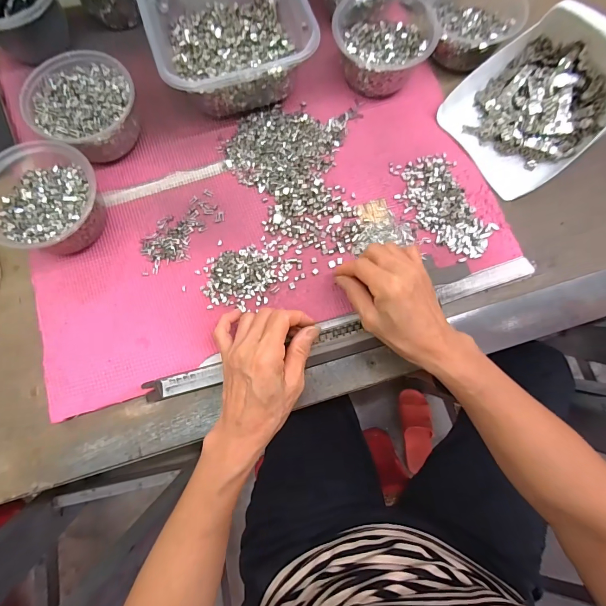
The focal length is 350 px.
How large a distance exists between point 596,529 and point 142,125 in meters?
0.605

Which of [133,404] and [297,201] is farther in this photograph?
[297,201]

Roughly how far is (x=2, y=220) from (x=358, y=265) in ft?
1.166

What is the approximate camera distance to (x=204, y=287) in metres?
0.382

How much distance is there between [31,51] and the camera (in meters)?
0.447

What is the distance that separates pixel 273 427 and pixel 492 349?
0.818ft

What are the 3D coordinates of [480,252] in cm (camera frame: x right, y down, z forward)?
(19.6, -5.5, 39.3)

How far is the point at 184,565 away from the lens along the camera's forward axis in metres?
0.272

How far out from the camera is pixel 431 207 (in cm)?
40.4

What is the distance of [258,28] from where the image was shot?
45.3cm

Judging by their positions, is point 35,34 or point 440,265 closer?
point 440,265

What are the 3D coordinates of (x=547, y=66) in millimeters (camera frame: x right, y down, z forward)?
(282, -273, 419)

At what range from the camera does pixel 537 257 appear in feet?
1.339

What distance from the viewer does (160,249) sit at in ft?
1.289

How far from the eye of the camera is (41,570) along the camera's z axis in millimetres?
755

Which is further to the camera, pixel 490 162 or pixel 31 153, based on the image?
pixel 490 162

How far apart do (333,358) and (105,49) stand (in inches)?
19.09

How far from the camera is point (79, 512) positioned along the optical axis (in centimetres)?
88.8

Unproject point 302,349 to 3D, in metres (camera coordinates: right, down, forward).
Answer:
(-0.001, 0.043, 0.324)

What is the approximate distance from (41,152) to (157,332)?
224 millimetres

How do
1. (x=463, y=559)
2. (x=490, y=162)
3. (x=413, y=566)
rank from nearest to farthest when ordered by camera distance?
1. (x=413, y=566)
2. (x=463, y=559)
3. (x=490, y=162)

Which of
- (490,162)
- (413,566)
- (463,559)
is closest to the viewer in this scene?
(413,566)

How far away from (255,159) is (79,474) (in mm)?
385
